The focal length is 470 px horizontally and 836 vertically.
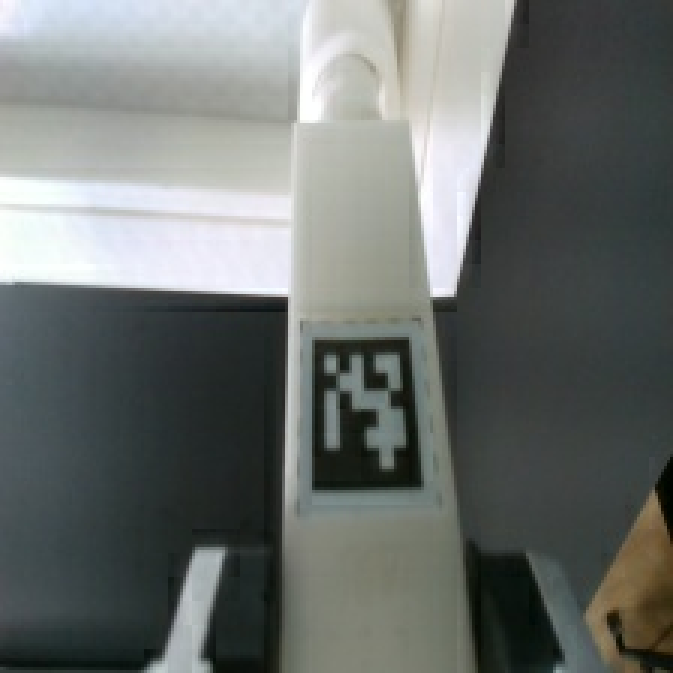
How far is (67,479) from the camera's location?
0.932 ft

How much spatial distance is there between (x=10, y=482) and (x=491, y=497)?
29.5 cm

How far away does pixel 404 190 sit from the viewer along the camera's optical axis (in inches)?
3.83

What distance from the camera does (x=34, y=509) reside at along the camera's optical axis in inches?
11.65

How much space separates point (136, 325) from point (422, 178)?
14.8 cm

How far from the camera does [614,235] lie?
0.22 metres

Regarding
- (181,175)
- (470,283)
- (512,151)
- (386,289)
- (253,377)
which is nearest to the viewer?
(386,289)

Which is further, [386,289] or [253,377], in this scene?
[253,377]

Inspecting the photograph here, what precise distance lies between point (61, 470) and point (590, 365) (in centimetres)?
30.1

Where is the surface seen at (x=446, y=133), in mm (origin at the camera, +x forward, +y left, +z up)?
(160, -35, 37)

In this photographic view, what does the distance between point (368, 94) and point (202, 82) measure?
0.09 m

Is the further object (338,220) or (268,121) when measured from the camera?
(268,121)

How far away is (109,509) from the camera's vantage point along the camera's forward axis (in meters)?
0.30

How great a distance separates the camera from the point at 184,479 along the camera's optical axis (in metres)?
0.29

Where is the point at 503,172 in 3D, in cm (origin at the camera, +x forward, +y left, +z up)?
(20.2, -6.9, 3.8)

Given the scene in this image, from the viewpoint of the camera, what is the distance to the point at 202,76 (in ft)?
0.58

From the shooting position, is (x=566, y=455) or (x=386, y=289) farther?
(x=566, y=455)

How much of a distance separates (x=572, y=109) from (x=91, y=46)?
18.3cm

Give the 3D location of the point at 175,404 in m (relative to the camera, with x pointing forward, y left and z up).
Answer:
(0.259, 0.090, -0.022)

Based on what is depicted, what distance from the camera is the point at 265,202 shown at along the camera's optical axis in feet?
0.54

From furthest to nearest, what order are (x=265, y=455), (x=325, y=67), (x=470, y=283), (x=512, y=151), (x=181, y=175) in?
(x=265, y=455)
(x=470, y=283)
(x=512, y=151)
(x=181, y=175)
(x=325, y=67)

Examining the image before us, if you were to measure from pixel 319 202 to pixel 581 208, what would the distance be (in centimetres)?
16.1

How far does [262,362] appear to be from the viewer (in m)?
0.25
